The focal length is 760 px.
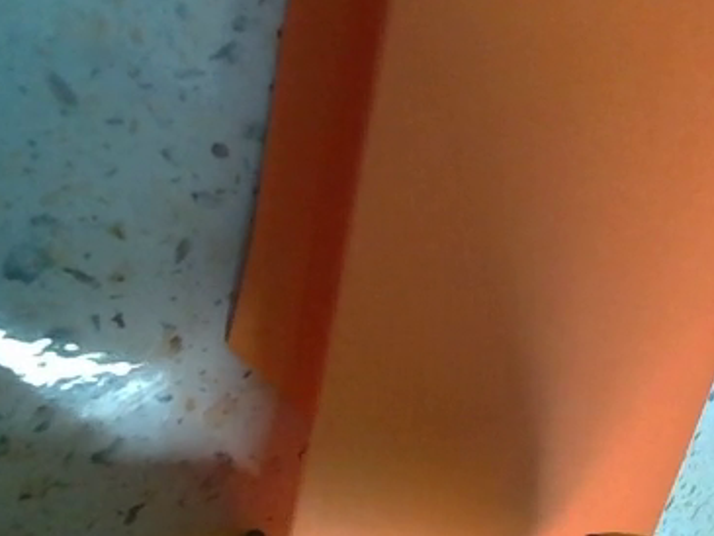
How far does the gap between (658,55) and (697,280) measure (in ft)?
0.14

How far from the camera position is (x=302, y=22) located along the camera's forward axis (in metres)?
0.07

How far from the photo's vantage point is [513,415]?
102 mm

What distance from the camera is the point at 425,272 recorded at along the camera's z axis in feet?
0.28

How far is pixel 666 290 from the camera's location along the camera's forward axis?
4.41 inches

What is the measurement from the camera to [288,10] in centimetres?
6.6

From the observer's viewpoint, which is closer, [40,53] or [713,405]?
[40,53]

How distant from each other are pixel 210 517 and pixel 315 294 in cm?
3.1

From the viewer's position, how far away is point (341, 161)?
0.07m

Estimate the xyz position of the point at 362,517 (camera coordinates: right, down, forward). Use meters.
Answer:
(0.001, 0.031, 0.094)

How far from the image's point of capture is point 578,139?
0.09 meters

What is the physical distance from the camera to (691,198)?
0.350ft

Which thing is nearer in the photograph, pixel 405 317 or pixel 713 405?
pixel 405 317

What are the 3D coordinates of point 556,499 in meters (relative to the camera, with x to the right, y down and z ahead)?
(0.031, 0.036, 0.116)

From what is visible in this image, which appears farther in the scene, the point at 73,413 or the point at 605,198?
the point at 605,198

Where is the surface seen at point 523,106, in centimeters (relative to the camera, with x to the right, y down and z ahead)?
(1.8, -1.8, 8.2)

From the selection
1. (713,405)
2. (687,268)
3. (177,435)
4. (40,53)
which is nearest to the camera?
(40,53)

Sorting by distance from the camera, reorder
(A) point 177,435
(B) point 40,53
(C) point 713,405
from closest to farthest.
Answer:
(B) point 40,53 → (A) point 177,435 → (C) point 713,405

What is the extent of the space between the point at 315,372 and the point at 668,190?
5.6 cm

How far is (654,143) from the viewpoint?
97 mm

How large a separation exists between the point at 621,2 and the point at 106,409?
2.74 inches

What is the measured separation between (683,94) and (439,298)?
43 mm

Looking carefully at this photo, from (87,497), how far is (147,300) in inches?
0.91
